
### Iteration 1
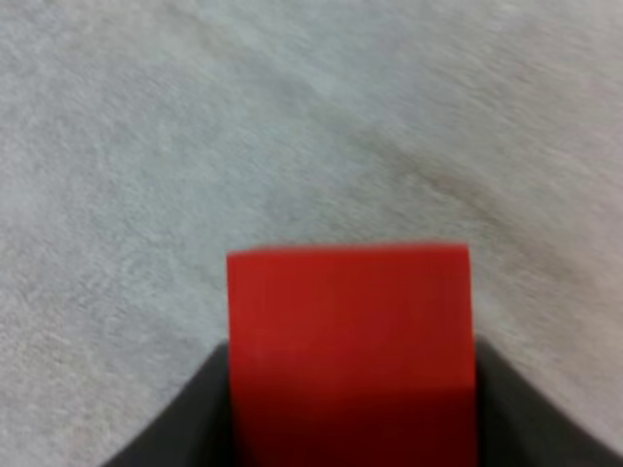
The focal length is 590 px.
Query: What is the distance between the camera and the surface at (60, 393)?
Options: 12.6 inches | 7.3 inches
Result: 12.6 inches
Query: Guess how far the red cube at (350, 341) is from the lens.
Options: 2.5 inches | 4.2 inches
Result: 4.2 inches
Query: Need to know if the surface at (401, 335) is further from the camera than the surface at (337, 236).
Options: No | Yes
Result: No

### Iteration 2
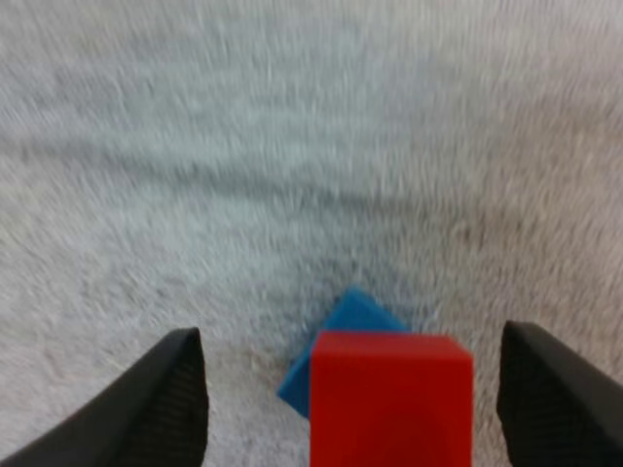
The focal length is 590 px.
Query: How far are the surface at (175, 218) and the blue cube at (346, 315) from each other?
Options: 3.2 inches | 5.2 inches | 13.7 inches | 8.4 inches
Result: 3.2 inches
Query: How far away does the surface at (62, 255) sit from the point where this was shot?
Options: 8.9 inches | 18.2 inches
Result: 8.9 inches
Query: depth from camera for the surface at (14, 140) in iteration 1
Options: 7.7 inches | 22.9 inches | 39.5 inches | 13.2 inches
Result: 13.2 inches
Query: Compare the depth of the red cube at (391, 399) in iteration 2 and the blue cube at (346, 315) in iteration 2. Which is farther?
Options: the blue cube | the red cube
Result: the blue cube

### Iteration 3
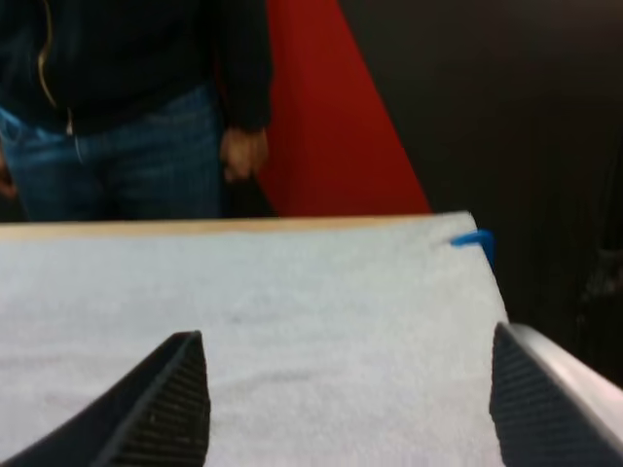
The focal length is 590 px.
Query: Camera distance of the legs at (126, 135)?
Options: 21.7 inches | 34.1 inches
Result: 34.1 inches
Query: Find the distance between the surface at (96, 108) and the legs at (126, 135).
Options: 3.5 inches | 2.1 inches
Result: 2.1 inches
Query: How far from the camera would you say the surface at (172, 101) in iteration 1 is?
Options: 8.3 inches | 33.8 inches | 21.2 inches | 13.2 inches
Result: 13.2 inches
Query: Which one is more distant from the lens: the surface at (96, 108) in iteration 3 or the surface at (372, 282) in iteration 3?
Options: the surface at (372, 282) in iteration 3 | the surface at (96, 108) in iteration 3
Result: the surface at (96, 108) in iteration 3
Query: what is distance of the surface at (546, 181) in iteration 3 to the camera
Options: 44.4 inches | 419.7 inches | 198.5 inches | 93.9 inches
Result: 44.4 inches
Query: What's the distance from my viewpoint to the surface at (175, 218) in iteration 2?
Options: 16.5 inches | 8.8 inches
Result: 8.8 inches
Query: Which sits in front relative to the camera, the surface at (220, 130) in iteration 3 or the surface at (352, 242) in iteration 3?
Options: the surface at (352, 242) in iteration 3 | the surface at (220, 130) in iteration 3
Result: the surface at (352, 242) in iteration 3
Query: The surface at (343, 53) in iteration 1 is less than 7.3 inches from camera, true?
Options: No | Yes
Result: No
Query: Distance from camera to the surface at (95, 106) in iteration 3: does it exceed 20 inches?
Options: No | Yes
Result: Yes
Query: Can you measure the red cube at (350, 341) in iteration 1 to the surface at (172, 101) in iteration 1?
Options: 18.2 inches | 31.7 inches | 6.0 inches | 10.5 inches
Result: 10.5 inches
